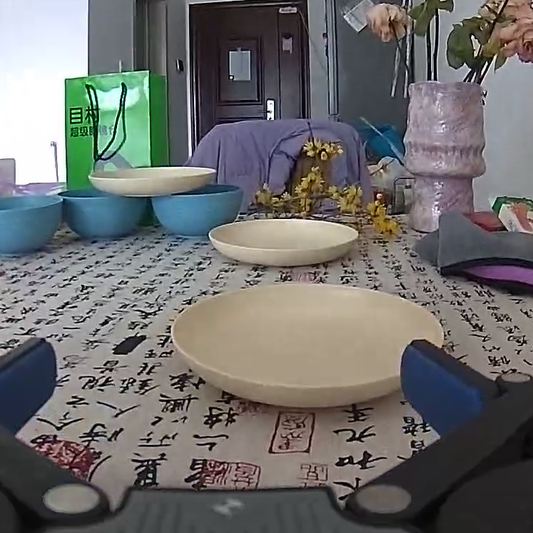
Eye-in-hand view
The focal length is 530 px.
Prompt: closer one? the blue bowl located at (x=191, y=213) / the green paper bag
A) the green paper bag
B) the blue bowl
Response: B

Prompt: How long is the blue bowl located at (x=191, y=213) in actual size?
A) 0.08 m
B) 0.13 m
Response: B

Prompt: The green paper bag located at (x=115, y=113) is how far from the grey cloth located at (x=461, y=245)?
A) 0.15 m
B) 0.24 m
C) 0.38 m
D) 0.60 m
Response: D

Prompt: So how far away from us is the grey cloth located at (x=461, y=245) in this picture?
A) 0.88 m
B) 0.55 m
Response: B

